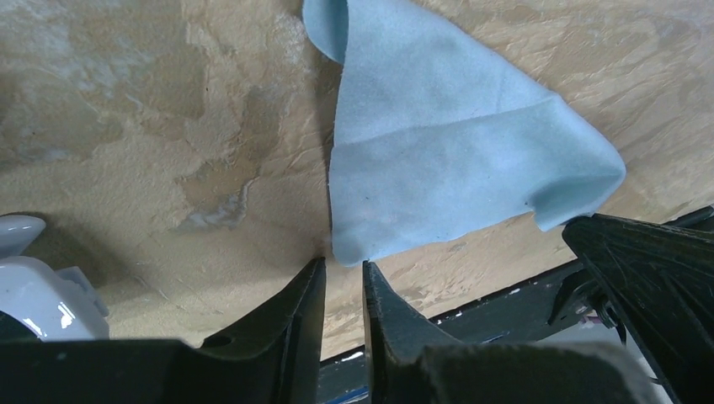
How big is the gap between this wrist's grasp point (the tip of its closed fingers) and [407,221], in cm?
3.1

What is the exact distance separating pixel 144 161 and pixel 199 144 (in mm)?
14

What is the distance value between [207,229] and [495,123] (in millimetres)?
101

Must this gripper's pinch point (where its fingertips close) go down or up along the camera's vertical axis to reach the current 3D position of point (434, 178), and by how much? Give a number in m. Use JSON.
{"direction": "up", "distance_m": 0.034}

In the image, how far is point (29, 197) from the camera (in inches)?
3.47

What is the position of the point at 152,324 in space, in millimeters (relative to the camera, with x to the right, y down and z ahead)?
(-81, 46, 138)

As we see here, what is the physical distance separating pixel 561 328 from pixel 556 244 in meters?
0.15

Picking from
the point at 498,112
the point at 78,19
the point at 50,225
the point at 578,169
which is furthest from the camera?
the point at 578,169

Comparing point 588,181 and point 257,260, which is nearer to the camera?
point 257,260

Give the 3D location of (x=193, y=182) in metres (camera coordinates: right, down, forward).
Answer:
(-0.048, -0.007, 0.102)

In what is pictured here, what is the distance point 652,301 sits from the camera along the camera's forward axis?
0.462 feet

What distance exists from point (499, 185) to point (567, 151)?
0.094 ft

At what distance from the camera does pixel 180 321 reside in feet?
0.47

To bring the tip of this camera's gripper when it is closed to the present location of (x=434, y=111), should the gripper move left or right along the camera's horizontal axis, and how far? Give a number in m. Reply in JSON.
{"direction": "right", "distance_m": 0.029}

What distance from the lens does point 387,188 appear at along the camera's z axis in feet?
0.43

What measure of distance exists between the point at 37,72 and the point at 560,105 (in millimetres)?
145

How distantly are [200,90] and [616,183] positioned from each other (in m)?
0.16

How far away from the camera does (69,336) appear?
93 millimetres

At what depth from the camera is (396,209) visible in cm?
14.1

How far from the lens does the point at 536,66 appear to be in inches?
4.59

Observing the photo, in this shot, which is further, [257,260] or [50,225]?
[257,260]

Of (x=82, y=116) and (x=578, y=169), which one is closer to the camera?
(x=82, y=116)

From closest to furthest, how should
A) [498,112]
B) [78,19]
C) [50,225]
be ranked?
[78,19] → [50,225] → [498,112]

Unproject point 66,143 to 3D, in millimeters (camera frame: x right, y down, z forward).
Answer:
(-69, -14, 83)

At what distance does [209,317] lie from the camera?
0.485ft

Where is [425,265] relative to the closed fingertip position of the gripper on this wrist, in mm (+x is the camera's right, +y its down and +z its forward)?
(40, 6, 34)

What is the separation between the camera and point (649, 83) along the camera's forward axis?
0.14m
